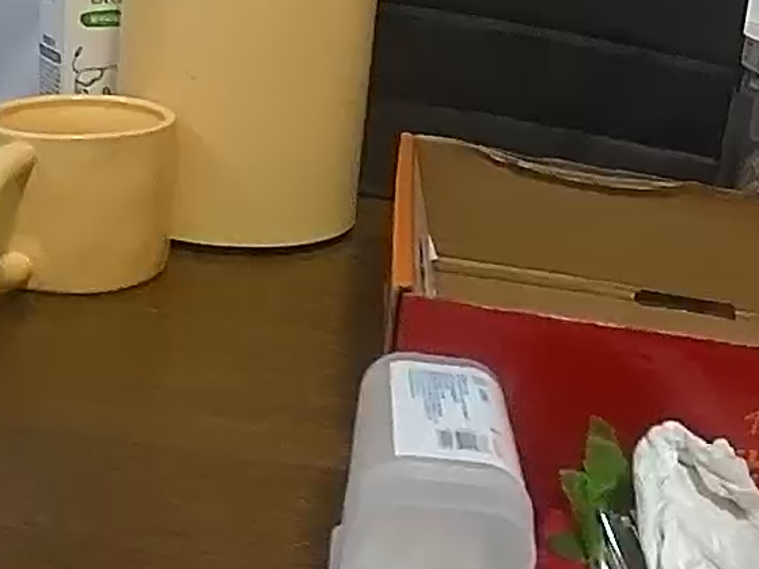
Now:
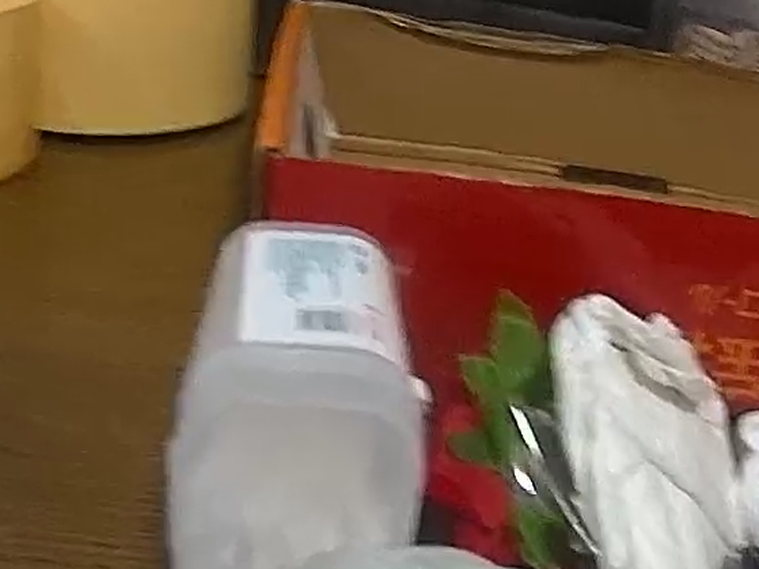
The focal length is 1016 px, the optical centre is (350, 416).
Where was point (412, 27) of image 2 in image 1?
[509, 162]
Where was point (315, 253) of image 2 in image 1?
[446, 382]
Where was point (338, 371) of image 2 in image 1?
[470, 481]
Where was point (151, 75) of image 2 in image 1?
[271, 195]
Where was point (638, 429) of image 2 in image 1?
[700, 533]
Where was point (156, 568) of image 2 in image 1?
out of view
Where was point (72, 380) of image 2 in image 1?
[218, 473]
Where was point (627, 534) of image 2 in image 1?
out of view
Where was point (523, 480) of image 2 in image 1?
out of view
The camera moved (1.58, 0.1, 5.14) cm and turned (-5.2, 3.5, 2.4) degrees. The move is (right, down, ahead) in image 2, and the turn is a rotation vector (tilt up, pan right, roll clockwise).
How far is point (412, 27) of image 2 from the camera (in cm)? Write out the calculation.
Same point in image 1: (509, 162)
Lens distortion: too large to triangulate
Estimated depth ≈ 44.6 cm
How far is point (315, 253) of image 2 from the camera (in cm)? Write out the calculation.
Same point in image 1: (446, 382)
Lens distortion: small
With the camera's turn undone = (446, 382) rotated by (5.2, -3.5, -2.4) degrees = (381, 287)
Parallax in x = 381 - 315 = 66 px
Pixels from centre = 381 - 350 = 31 px
Depth = (focal length * move right - pixels from centre * move ahead) / parallax = (1016 * 1.58 - 31 * 5.14) / 66 = (1605.28 - 159.34) / 66 = 1445.94 / 66 = 21.9 cm
